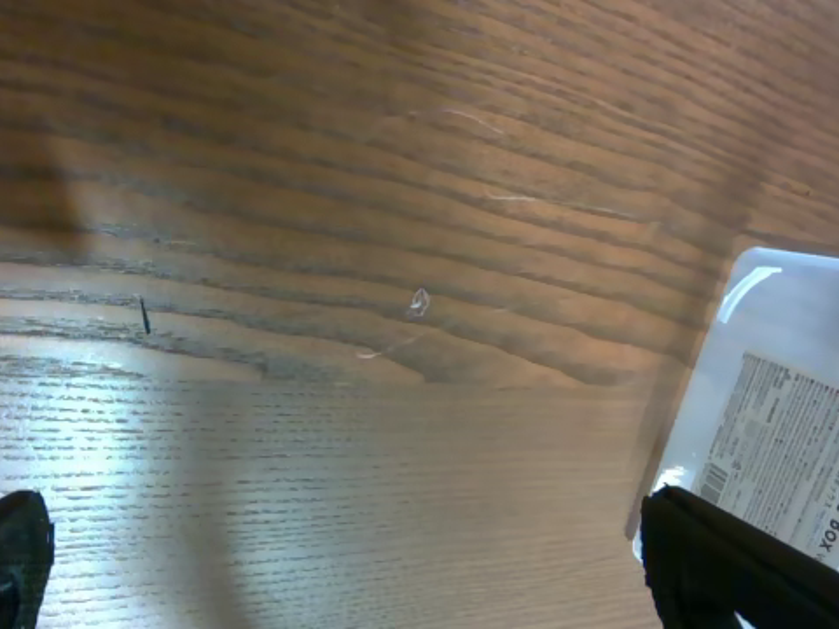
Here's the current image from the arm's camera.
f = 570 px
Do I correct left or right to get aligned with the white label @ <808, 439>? Confirmed: right.
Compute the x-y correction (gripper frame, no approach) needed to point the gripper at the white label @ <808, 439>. It's 15.9cm to the right and 5.7cm down in the gripper's frame.
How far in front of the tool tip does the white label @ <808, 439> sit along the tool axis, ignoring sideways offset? The white label @ <808, 439> is 9.2cm ahead.
